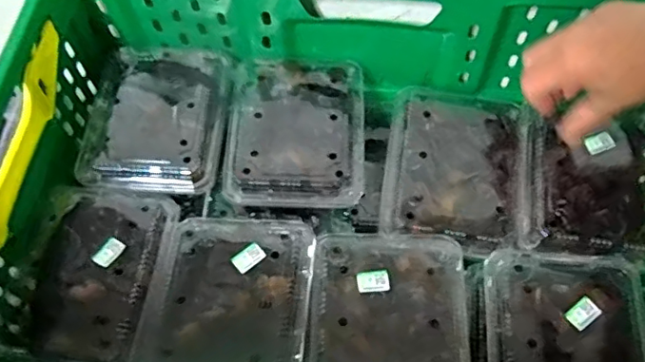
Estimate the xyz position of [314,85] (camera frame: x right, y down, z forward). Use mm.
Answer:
(-8, -101, 624)

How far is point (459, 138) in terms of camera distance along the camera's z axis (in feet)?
1.843

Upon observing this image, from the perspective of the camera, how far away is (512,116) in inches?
22.97

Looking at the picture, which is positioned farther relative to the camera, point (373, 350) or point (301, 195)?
point (301, 195)

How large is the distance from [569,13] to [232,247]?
15.11 inches

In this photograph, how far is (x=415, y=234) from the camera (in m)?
0.510

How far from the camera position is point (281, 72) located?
624mm

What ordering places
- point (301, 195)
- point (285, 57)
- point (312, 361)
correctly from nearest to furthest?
point (312, 361), point (301, 195), point (285, 57)

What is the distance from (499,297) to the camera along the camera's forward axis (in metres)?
0.457

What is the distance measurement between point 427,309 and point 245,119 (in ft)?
0.826

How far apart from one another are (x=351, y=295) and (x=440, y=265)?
88mm

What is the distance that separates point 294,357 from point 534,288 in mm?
210

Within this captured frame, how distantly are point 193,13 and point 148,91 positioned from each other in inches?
3.62

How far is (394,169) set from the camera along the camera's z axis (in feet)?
1.813

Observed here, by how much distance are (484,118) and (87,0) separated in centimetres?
41.6

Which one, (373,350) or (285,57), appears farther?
(285,57)

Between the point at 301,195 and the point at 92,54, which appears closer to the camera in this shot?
the point at 301,195

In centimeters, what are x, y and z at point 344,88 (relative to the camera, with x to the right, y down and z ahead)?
(2.5, -9.7, 62.1)

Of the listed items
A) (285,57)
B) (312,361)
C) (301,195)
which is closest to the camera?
(312,361)

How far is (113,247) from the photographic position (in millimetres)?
490

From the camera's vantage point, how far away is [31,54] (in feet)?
1.699

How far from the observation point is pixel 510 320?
445mm

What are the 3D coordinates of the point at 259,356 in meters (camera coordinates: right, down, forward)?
(-0.052, 0.145, 0.450)
